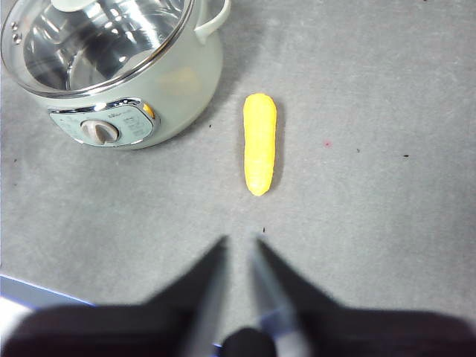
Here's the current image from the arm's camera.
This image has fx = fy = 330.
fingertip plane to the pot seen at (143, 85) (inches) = 10.1
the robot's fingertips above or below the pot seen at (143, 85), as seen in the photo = below
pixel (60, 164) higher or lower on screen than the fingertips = higher
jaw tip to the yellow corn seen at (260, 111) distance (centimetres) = 30.6
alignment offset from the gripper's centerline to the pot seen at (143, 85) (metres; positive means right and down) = -0.105, -0.034
